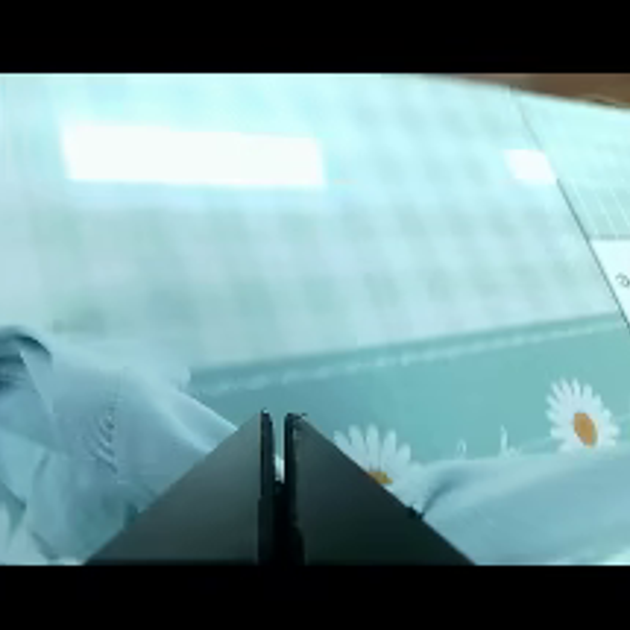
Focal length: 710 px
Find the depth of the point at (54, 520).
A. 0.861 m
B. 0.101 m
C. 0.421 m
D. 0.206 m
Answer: C. 0.421 m
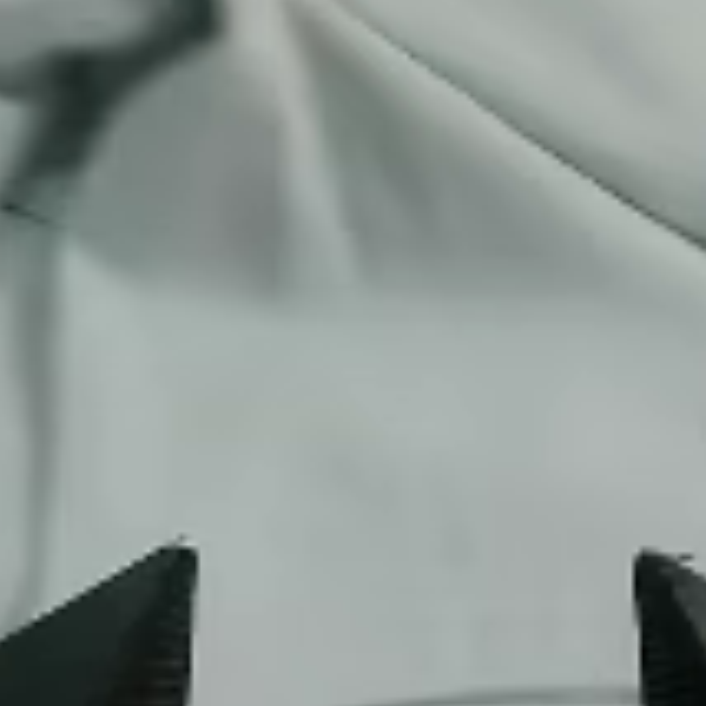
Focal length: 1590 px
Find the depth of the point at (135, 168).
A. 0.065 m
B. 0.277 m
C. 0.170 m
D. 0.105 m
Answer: B. 0.277 m
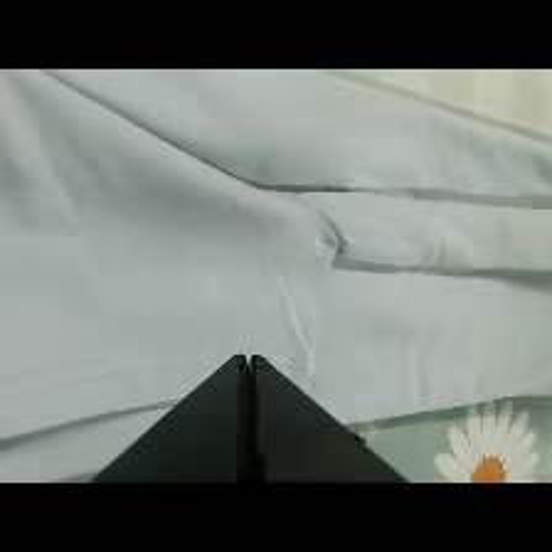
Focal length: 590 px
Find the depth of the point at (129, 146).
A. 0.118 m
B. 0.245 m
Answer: B. 0.245 m
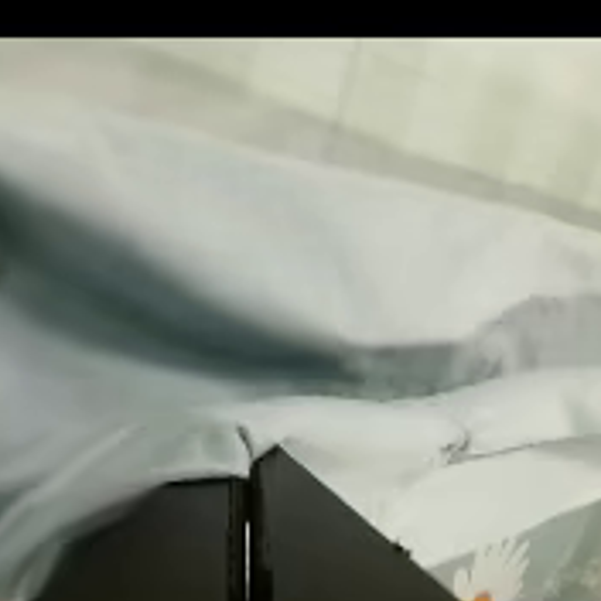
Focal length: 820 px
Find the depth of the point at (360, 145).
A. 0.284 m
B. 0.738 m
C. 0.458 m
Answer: A. 0.284 m
